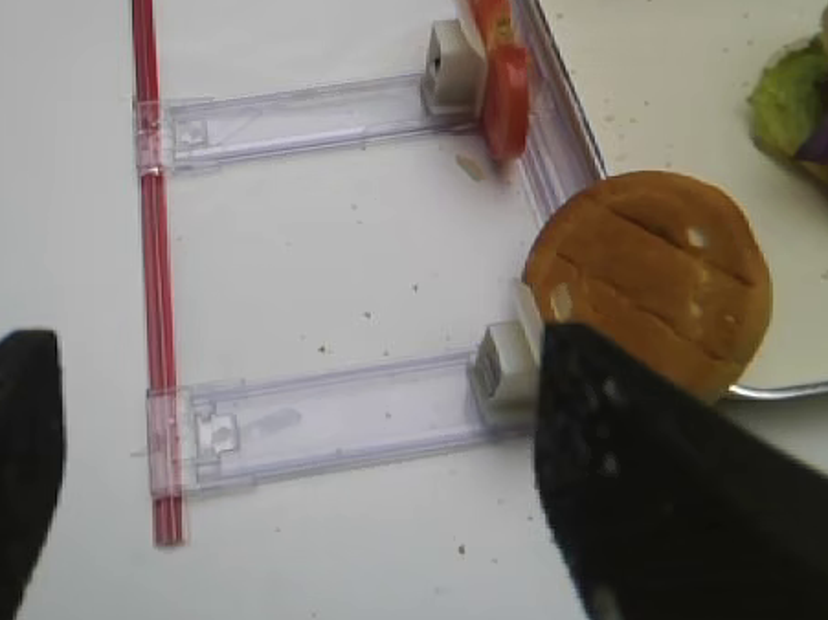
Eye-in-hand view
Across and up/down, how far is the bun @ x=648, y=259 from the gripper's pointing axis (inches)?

4.7 inches right, 2.6 inches down

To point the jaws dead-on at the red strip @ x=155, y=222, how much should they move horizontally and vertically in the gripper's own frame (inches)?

2.2 inches left, 3.3 inches down

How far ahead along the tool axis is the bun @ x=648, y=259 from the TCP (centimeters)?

17.0 centimeters

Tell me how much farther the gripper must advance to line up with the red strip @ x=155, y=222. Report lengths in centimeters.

24.4 centimeters

